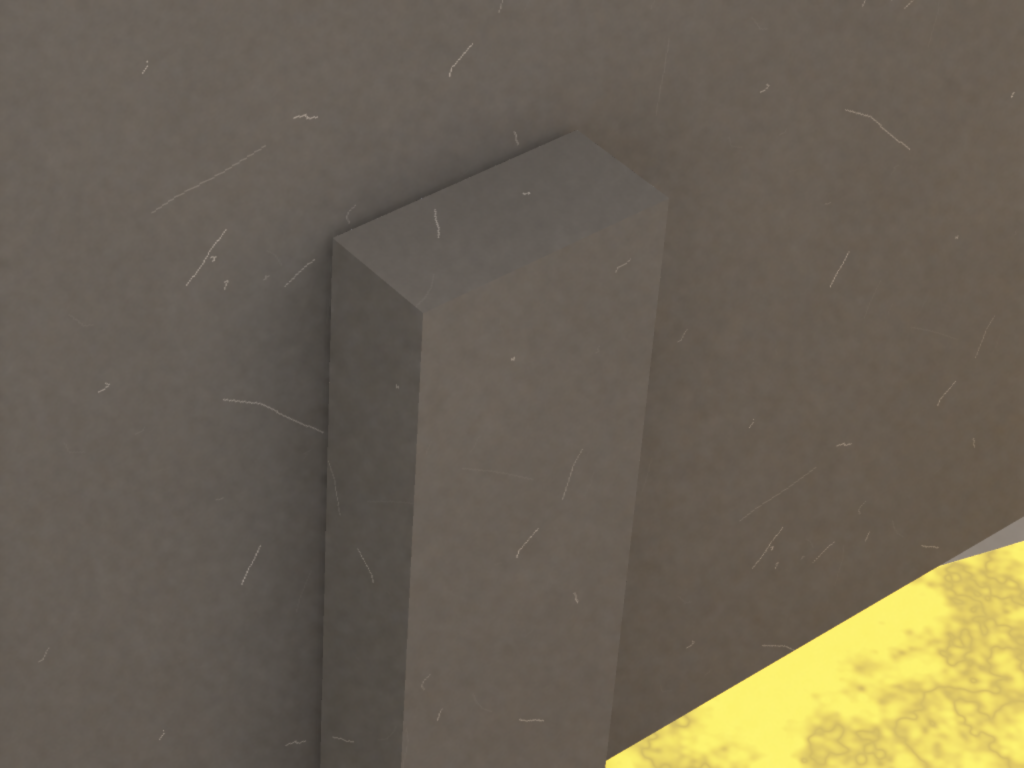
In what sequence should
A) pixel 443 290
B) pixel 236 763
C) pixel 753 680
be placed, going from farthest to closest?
pixel 753 680, pixel 236 763, pixel 443 290

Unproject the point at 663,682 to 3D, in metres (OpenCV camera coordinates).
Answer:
(0.034, 0.067, 0.686)

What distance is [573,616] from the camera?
595 mm

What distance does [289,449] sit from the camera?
0.55m

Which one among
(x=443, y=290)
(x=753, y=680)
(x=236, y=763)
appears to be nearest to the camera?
(x=443, y=290)

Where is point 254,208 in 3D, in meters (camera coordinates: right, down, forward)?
(-0.043, -0.029, 0.511)

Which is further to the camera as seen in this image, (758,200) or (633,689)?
(633,689)

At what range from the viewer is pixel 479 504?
0.55 metres

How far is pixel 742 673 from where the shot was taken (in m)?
0.71

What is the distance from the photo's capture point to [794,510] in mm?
683

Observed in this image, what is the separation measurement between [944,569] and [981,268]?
21.7 cm

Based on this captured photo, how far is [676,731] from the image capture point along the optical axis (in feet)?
2.71

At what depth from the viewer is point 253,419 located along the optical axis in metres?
0.54

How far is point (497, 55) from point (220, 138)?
5.9 centimetres

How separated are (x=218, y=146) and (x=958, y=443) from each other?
27.1cm

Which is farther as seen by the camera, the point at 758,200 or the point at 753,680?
the point at 753,680

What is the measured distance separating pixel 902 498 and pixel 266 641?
19.2 cm

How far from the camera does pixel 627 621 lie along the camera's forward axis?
662 mm

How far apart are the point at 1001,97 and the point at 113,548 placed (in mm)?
223

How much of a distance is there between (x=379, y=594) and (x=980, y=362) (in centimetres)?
19.6

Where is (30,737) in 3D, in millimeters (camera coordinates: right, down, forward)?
(-86, 63, 548)

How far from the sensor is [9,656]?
53.2 cm

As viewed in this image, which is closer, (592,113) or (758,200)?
(592,113)
